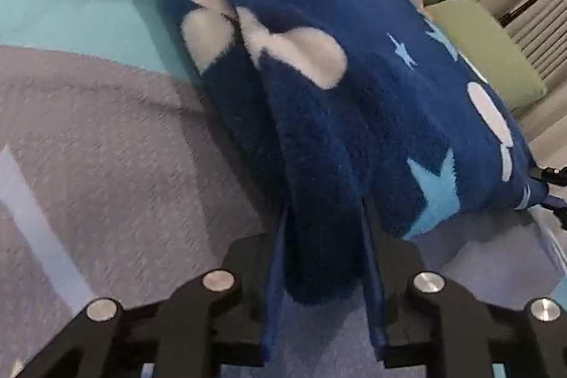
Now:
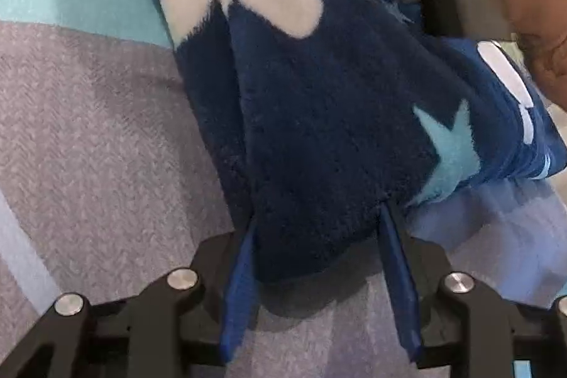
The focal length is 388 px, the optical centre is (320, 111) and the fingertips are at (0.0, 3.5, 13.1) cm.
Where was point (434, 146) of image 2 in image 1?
[422, 191]
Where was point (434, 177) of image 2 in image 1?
[421, 218]
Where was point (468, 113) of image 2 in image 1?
[453, 159]
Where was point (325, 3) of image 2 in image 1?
[348, 58]
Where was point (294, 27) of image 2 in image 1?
[321, 80]
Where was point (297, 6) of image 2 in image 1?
[322, 61]
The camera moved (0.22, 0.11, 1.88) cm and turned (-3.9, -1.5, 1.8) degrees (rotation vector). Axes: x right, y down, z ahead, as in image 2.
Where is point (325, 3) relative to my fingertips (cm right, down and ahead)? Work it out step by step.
In image 1: (348, 58)
Lens distortion: too large to triangulate
Estimated depth: about 12.7 cm
Right of the camera = (x - centre x) * depth / focal length = (325 - 320) * 12.7 / 388 = 0.2 cm
Down from the camera = (y - centre y) * depth / focal length = (3 - 111) * 12.7 / 388 = -3.5 cm
Offset = (right, down, depth) - fingertips = (0.2, -3.5, 12.7) - (0.0, 3.5, 13.1) = (0.2, -7.0, -0.4) cm
Would closing now pinch that exact spot? no
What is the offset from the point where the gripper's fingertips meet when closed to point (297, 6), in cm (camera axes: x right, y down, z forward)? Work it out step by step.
In image 1: (322, 61)
Lens distortion: too large to triangulate
Estimated depth: about 12.3 cm
Right of the camera = (x - centre x) * depth / focal length = (297 - 320) * 12.3 / 388 = -0.7 cm
Down from the camera = (y - centre y) * depth / focal length = (6 - 111) * 12.3 / 388 = -3.3 cm
Offset = (right, down, depth) - fingertips = (-0.7, -3.3, 12.3) - (0.0, 3.5, 13.1) = (-0.7, -6.8, -0.8) cm
Would closing now pinch that exact spot? no
